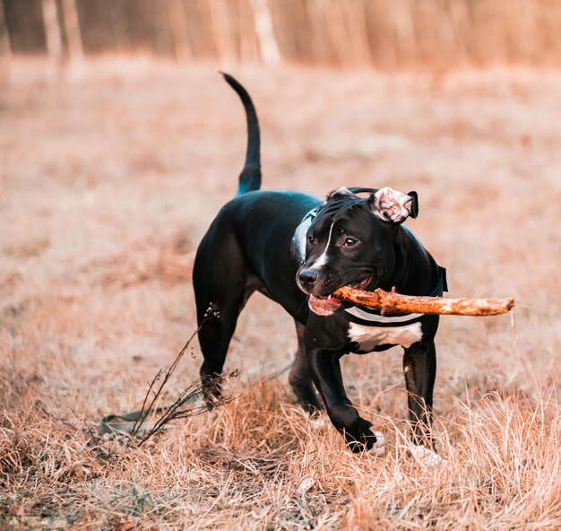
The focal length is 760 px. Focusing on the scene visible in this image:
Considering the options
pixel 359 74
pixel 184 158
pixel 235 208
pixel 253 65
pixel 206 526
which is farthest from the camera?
pixel 253 65

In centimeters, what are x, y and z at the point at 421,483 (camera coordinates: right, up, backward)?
(53, -81, -282)

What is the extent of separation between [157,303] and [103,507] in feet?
11.3

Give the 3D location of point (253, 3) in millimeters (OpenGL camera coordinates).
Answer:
(-966, 9263, -26703)

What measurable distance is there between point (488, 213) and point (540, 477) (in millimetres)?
6710

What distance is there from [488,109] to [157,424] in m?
12.9

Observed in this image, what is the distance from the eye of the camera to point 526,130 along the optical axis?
13.4 meters

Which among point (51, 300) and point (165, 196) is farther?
point (165, 196)

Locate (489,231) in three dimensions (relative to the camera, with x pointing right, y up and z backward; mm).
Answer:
(2259, 363, -8156)

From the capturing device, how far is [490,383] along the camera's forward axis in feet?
14.0

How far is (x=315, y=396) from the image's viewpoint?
4.29 metres

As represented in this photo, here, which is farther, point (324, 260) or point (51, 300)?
point (51, 300)

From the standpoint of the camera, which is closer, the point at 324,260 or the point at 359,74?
the point at 324,260

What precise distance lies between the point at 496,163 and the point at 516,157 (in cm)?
51

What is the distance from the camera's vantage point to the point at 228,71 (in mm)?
21234

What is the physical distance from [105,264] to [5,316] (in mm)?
1670

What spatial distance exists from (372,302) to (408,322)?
0.24 metres

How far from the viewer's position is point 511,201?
9.39 meters

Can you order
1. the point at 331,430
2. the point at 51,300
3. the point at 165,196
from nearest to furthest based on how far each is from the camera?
the point at 331,430 < the point at 51,300 < the point at 165,196

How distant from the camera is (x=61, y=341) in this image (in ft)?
17.2

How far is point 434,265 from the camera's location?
137 inches

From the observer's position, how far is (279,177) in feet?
38.5

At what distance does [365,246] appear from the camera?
311cm
